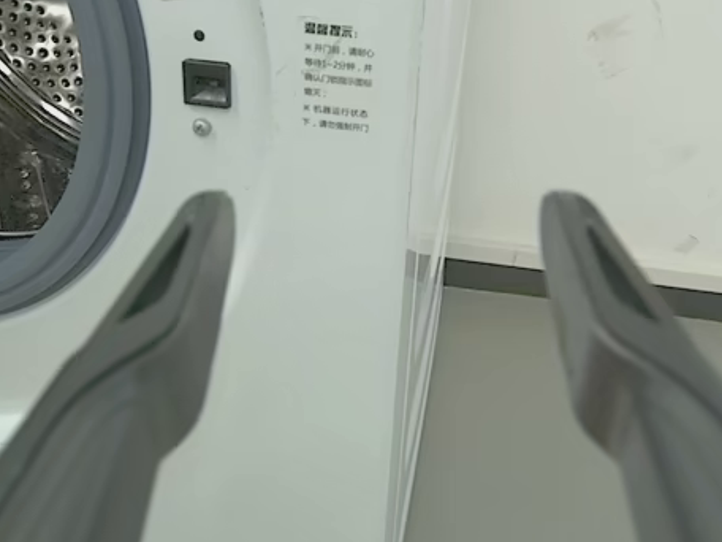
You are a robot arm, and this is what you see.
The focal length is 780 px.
Operator: Report the depth value at point <566, 45>. Measure in m. A rough figure will do. Reply in plain English.
Robot: Estimated at 0.89 metres.
Operator: Is it more than 0.23 metres from the camera to point <241, 347>? Return a boolean.
Robot: True
Operator: Depth reading at point <706, 148> (m)? A rough figure will do. Reply in plain English.
Robot: Around 0.92 metres.
Operator: From this vantage point, how far off is point <110, 116> (m)? A rough figure will do. Reply in plain English.
Robot: About 0.37 metres from the camera.
Operator: What's the range from the camera to point <263, 216> (m)? A rough figure will do. Reply in plain English.
Robot: Around 0.37 metres.
Operator: How much greater is the camera distance to point <92, 78> than to point <575, 268> (m)? A rough figure will do. Reply in plain English.
Robot: 0.26 metres farther.
